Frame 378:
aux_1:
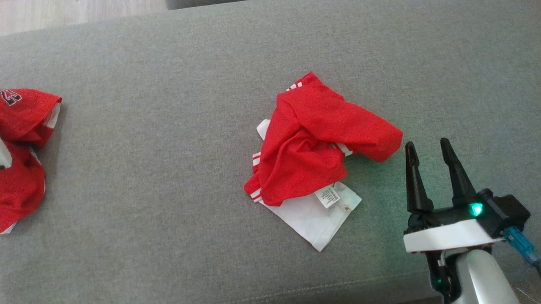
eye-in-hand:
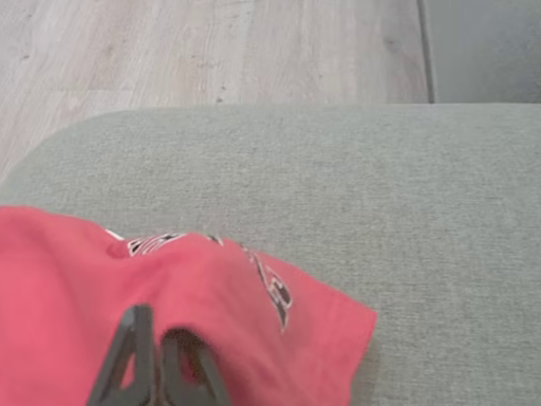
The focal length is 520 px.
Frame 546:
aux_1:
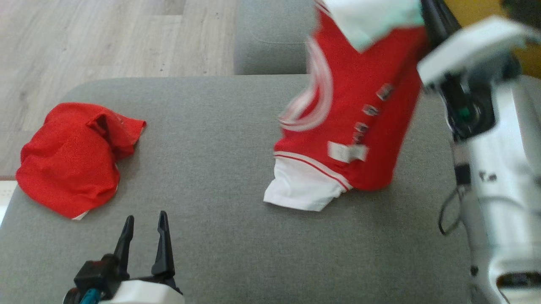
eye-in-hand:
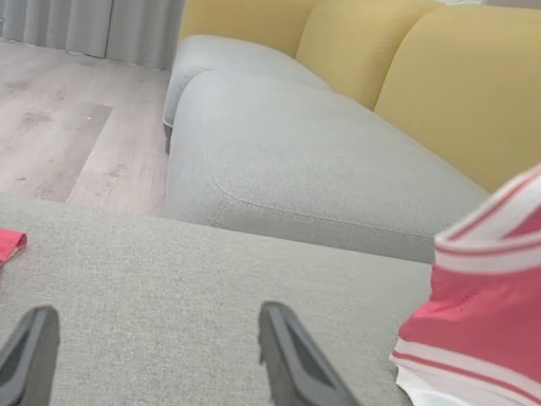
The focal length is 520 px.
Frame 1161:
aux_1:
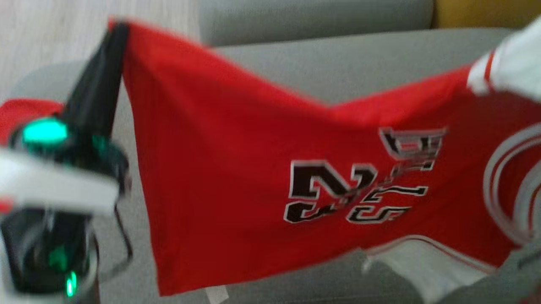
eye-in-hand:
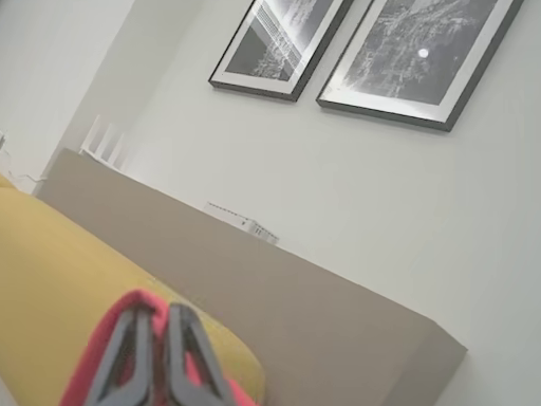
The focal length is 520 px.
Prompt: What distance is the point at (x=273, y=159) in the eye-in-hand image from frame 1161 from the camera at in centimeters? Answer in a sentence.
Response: The depth is 170.5 cm.

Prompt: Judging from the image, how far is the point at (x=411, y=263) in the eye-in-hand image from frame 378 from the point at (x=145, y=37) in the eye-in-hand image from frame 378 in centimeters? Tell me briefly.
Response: Roughly 89.2 cm.

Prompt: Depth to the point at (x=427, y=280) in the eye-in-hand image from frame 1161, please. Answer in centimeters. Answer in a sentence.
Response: It's about 128.7 cm away.

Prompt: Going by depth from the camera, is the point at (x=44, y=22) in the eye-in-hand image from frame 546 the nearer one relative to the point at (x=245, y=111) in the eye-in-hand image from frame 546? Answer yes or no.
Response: no

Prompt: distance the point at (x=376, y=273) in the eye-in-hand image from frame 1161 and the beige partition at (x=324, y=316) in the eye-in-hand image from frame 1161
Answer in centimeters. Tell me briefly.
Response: Straight line: 29.9 cm.

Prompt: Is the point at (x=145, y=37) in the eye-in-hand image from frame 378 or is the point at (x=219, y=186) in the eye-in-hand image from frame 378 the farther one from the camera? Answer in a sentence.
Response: The point at (x=145, y=37) in the eye-in-hand image from frame 378 is further away.

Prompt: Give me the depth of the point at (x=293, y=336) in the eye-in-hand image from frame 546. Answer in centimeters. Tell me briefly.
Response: Close to 9.4 cm.

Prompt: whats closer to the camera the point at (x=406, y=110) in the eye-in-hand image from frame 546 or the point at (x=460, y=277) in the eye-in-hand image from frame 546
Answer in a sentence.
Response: The point at (x=460, y=277) in the eye-in-hand image from frame 546 sits closer.

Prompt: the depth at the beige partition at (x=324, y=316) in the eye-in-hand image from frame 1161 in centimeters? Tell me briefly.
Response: Estimated at 110.0 cm.

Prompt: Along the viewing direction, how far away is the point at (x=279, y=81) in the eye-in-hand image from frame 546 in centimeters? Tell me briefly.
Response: Looks like 163.4 cm.

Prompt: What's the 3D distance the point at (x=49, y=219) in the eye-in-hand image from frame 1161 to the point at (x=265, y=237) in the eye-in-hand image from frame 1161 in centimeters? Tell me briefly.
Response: Somewhere around 62.5 cm.

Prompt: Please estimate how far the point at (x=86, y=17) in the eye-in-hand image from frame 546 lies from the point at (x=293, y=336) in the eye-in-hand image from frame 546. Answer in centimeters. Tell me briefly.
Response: About 394.5 cm.

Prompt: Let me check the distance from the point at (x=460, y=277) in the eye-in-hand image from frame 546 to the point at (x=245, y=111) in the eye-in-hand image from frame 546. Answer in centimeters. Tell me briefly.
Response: approx 84.2 cm

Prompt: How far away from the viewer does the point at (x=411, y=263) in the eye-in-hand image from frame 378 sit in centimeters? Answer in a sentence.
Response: It's 24.6 cm away.

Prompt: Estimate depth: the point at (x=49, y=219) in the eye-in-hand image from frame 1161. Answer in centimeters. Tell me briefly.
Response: 135.5 cm.

